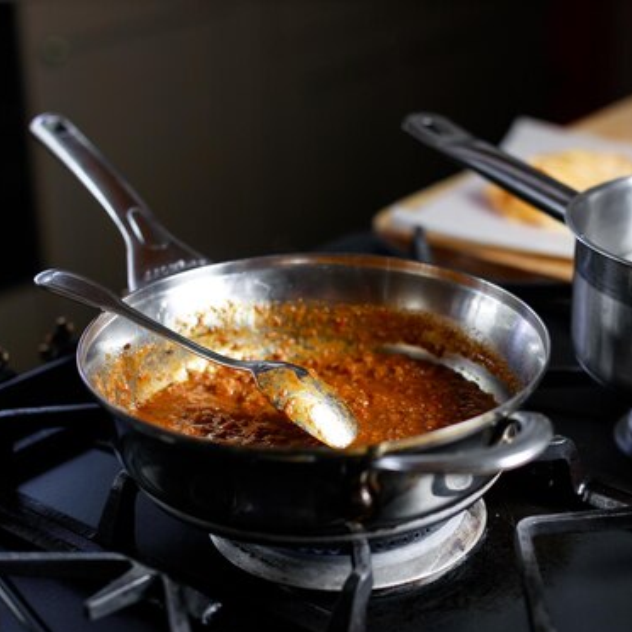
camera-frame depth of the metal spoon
About 112.1 cm.

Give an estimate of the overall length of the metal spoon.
I'd put the metal spoon at 19.5 cm.

